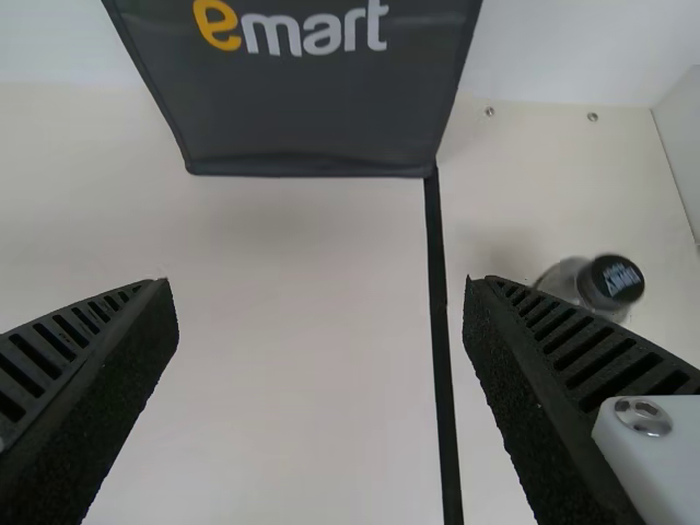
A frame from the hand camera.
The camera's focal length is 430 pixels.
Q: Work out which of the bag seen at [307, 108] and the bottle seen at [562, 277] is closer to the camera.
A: The bottle.
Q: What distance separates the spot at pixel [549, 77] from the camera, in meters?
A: About 0.542 meters.
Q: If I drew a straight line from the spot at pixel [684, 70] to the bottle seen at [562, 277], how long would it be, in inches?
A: About 15.9 inches.
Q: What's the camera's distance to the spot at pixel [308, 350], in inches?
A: About 17.1 inches.
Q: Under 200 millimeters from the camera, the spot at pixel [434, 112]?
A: No.
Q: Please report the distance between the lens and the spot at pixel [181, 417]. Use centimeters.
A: About 40.4 centimeters.
